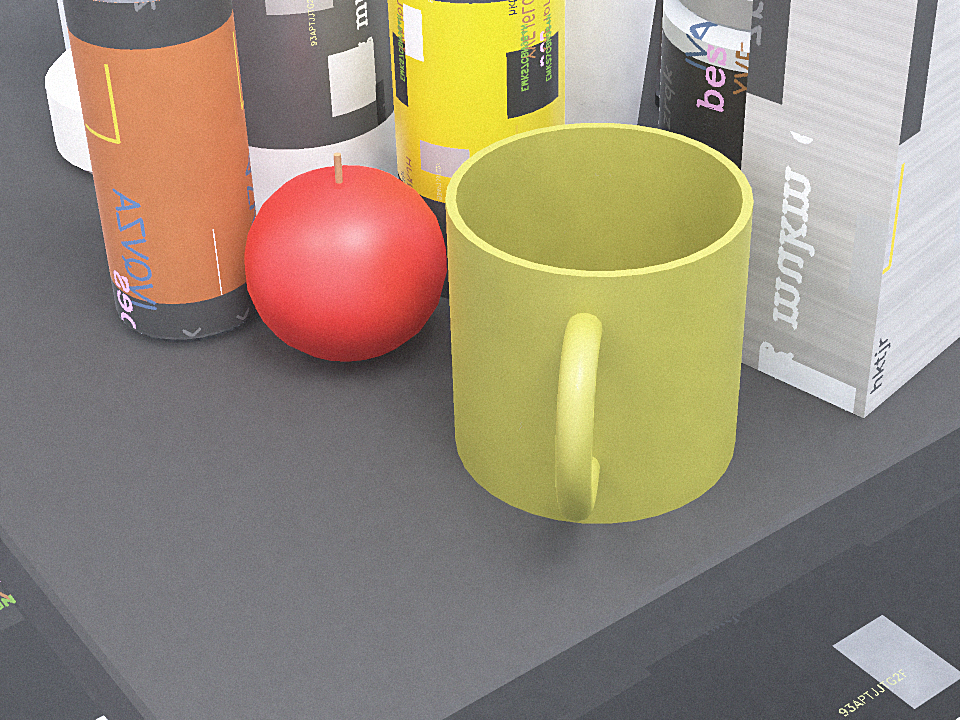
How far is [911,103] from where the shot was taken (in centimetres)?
50.3

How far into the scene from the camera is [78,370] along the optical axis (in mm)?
599

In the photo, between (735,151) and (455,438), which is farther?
(735,151)

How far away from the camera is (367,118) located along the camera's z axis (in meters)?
0.647

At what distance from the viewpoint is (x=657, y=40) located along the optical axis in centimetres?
80.2

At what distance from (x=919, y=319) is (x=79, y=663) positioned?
0.936 ft

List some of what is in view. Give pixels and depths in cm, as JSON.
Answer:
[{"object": "mug", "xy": [598, 318], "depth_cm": 48.3}]

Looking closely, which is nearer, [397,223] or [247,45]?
[397,223]

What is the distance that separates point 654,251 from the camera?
566 millimetres

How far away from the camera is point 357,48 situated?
2.063 feet

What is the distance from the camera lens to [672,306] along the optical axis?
0.486 m

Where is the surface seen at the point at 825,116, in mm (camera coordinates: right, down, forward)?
(103, -73, 520)

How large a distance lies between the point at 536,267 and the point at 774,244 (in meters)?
0.111

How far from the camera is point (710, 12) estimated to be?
2.046ft

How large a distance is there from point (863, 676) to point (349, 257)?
0.958m

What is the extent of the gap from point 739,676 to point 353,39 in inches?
35.42

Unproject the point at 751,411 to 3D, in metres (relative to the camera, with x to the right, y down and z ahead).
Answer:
(0.089, 0.017, 0.570)
